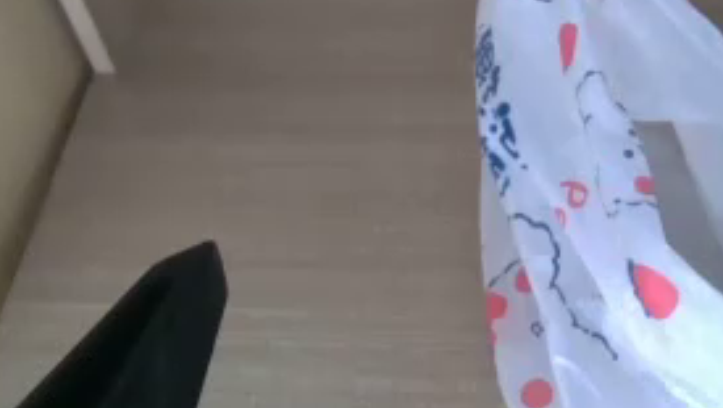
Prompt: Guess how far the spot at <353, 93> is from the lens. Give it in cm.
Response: 63.6 centimeters

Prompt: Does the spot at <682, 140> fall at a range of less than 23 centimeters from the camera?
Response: no

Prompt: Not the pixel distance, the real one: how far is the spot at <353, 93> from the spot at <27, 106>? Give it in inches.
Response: 8.3 inches

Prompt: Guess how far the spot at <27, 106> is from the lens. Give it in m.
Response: 0.603 meters

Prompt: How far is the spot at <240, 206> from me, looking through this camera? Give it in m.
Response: 0.576 meters

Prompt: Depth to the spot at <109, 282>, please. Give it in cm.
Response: 54.6 centimeters

